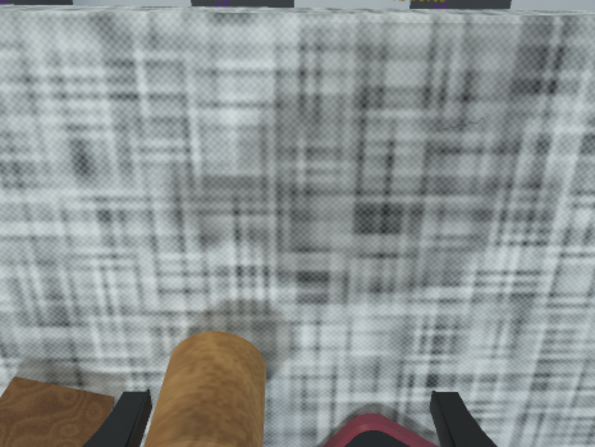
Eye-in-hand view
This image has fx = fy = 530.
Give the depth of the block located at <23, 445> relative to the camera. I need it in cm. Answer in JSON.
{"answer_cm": 17.2}
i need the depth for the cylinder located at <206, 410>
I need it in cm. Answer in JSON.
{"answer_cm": 15.3}
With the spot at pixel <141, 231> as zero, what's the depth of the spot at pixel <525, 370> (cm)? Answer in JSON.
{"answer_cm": 2.8}
